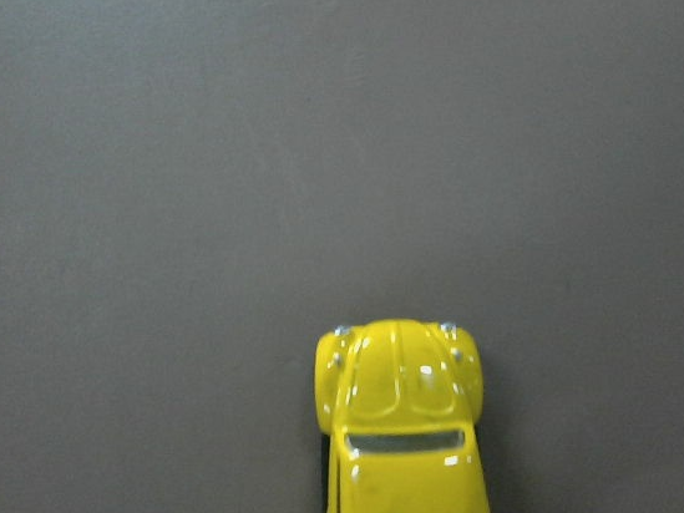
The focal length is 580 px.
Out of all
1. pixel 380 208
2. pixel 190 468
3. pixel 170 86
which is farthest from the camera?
pixel 170 86

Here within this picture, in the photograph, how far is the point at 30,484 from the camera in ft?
0.589

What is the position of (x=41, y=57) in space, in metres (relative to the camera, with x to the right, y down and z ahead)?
(-0.120, -0.080, 0.237)

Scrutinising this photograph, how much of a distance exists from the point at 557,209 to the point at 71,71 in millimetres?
195

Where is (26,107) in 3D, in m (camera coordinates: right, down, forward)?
(-0.122, -0.058, 0.229)

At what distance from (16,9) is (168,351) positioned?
16.5 cm

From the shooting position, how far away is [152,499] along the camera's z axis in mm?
176

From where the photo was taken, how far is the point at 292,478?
0.175 metres

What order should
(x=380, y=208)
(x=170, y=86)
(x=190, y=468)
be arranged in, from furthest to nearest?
(x=170, y=86)
(x=380, y=208)
(x=190, y=468)

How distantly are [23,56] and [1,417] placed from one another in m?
0.143

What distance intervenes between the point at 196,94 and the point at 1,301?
10.2 centimetres

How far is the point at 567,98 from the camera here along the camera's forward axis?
0.732 feet

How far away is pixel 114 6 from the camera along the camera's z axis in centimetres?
24.5

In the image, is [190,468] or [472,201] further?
[472,201]

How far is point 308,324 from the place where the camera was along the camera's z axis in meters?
0.194

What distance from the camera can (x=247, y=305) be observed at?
0.197m

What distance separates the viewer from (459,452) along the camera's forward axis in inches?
5.30

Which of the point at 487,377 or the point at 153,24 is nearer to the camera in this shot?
the point at 487,377

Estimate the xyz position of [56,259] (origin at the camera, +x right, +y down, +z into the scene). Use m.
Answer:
(-0.099, 0.001, 0.205)

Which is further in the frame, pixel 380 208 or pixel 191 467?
pixel 380 208

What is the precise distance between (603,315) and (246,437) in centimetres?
12.4

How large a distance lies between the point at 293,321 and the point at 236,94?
95mm

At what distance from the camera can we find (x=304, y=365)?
0.618ft
